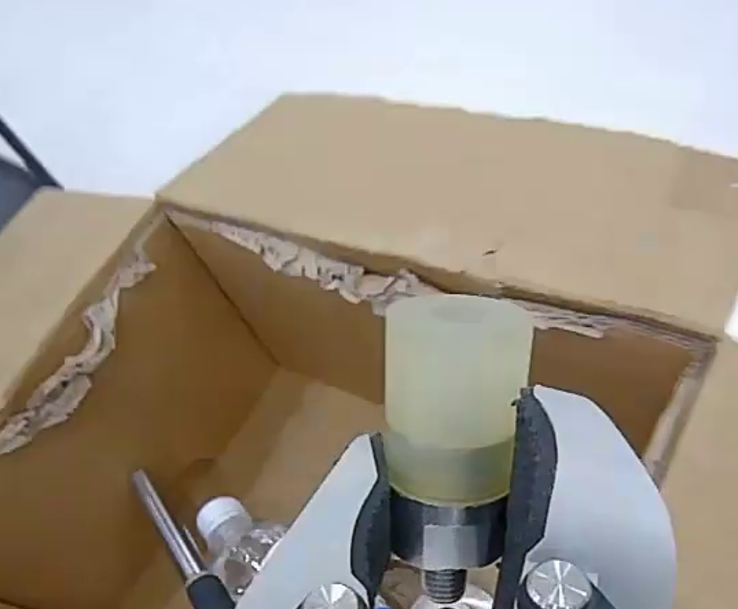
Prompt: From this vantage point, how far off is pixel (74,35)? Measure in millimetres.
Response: 2623

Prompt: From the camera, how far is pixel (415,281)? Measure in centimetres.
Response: 30.8

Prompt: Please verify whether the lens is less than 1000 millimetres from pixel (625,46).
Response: No

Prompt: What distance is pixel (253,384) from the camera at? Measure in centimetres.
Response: 46.8

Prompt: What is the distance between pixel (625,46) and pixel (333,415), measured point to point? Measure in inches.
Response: 60.3

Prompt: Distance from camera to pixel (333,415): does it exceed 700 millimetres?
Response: No

